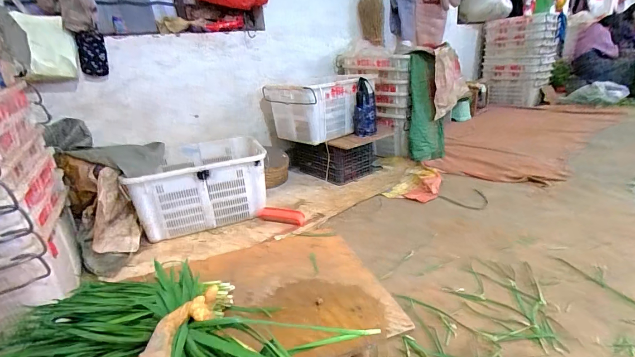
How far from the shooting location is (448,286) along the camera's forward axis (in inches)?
44.14

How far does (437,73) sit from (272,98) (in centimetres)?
110.7

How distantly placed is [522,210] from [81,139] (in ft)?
7.074

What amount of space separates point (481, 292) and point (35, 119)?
1.842 meters

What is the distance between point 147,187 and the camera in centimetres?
143.3

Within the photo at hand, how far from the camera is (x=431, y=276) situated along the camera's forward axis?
118.2cm

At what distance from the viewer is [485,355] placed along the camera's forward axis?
2.886ft

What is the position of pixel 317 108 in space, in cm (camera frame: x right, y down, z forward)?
(0.2, -40.0, 183.5)

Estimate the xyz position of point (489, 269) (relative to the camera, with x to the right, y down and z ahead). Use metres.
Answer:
(0.640, 0.341, 1.199)

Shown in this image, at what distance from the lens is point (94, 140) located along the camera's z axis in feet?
5.295

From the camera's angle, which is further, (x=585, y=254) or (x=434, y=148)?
(x=434, y=148)

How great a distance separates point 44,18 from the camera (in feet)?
4.541

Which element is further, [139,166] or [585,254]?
[139,166]

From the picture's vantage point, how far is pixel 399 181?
206.6 cm

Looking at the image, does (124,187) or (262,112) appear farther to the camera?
(262,112)

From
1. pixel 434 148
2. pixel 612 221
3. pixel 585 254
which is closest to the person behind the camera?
pixel 585 254

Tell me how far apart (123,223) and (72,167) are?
32.7 centimetres

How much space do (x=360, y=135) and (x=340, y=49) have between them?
91.6 centimetres

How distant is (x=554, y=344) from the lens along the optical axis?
0.890 metres

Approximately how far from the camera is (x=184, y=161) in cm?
185.4

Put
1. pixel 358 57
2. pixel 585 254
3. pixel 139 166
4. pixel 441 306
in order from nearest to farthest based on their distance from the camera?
pixel 441 306 → pixel 585 254 → pixel 139 166 → pixel 358 57

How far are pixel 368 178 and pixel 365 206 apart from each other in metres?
0.416

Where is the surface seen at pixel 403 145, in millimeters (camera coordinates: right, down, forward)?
(628, -242, 2338)
